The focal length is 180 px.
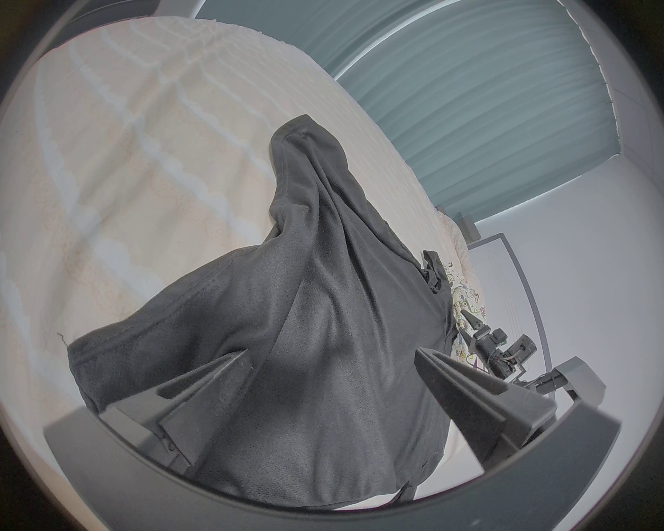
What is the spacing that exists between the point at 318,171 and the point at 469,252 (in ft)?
5.589

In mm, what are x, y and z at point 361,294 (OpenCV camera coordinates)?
(33, 32, 194)

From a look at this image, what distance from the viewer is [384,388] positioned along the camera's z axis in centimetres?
17.4

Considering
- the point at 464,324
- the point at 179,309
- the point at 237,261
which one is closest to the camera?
the point at 179,309

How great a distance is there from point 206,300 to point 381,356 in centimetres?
18.3

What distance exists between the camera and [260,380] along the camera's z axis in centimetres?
9.4

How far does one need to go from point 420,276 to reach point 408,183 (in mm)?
564

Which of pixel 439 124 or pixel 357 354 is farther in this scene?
pixel 439 124

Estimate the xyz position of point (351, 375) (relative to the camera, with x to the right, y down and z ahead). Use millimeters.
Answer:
(19, 99, 146)

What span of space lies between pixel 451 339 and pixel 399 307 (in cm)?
31.2

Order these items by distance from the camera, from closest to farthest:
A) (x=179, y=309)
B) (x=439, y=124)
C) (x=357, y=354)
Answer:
(x=179, y=309) → (x=357, y=354) → (x=439, y=124)

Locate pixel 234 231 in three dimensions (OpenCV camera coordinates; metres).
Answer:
(-0.072, -0.026, 0.125)

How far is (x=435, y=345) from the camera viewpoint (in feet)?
1.050

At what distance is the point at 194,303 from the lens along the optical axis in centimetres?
8.3

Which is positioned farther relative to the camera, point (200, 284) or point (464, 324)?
point (464, 324)

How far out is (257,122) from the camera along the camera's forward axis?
18.0cm

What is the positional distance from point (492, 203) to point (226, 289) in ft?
7.059

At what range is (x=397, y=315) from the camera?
0.244 meters

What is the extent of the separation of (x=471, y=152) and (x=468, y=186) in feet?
1.065

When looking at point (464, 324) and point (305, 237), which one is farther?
point (464, 324)

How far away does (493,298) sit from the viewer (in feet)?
3.274

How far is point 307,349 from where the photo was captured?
0.412 ft

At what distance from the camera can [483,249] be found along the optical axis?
1.257 m
